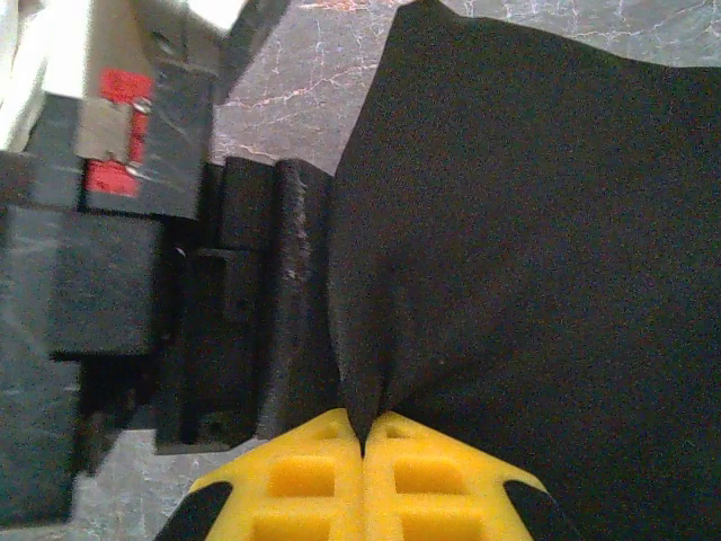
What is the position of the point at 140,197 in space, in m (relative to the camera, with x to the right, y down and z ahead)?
(-0.033, -0.010, 0.064)

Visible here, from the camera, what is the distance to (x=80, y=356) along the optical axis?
0.061 m

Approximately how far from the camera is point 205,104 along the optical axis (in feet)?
0.225

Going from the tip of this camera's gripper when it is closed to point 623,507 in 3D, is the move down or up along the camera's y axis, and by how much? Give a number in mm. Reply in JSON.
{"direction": "down", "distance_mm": 36}

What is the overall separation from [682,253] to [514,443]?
0.078 meters

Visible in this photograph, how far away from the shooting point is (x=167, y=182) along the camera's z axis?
0.066m

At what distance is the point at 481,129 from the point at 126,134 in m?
0.117

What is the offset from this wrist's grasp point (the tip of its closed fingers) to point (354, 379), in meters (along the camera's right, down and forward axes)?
(-0.003, -0.011, 0.000)

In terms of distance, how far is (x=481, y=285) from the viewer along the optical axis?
0.443ft

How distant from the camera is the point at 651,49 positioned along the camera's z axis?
6.24 inches

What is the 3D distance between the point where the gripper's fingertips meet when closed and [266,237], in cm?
4.7

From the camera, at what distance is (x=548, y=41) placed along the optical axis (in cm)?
15.4

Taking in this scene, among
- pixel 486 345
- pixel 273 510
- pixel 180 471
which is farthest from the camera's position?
pixel 180 471

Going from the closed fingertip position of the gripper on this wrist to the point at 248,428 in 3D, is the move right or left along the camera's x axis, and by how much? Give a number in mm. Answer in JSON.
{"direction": "left", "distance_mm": 25}

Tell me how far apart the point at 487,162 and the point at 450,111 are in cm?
2.4

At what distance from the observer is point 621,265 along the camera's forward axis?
0.136 m

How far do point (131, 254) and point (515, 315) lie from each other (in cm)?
10.8

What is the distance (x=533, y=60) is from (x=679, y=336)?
0.102 m

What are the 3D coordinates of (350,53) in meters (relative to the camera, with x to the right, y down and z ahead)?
(-0.007, -0.099, 0.204)

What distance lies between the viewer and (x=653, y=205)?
138 millimetres

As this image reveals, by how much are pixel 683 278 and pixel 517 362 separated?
57 millimetres

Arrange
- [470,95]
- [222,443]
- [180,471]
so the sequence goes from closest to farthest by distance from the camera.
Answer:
[222,443]
[470,95]
[180,471]

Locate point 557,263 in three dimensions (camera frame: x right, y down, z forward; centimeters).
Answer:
(6.0, -0.1, 13.7)

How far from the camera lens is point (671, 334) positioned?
0.131 meters

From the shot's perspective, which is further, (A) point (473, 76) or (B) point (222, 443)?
(A) point (473, 76)

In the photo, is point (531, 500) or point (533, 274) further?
point (533, 274)

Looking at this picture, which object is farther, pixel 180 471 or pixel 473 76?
pixel 180 471
